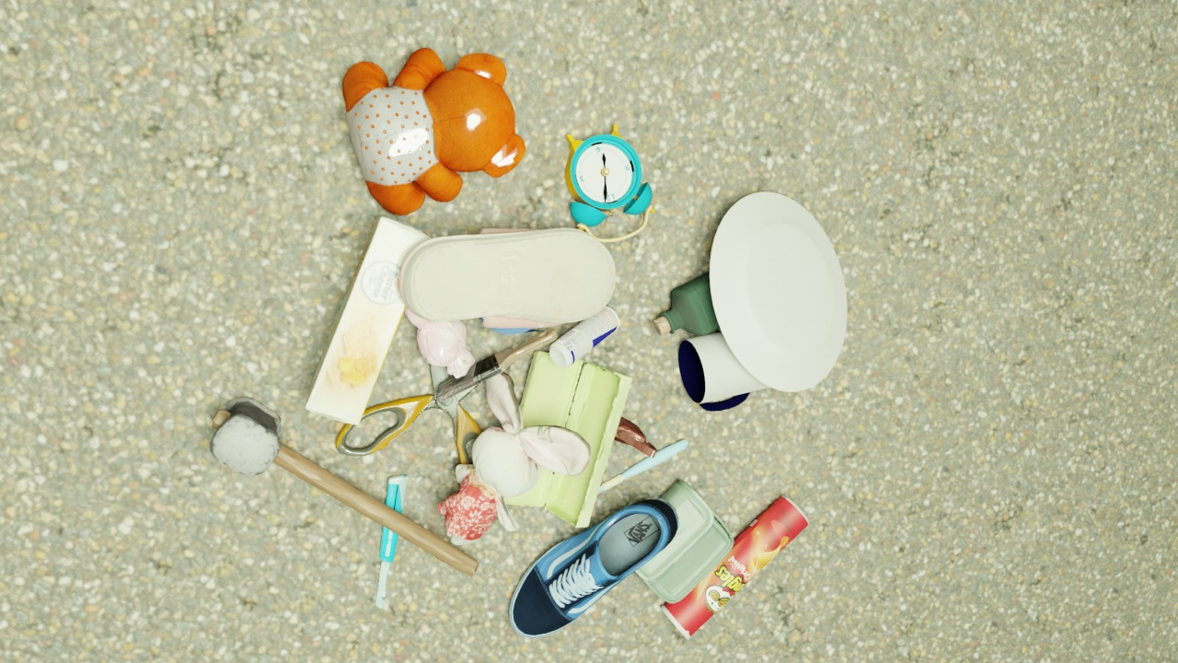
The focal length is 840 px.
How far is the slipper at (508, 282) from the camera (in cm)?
90.3
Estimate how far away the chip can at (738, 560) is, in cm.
107.9
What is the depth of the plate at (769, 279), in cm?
100.5
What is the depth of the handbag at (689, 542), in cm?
104.0
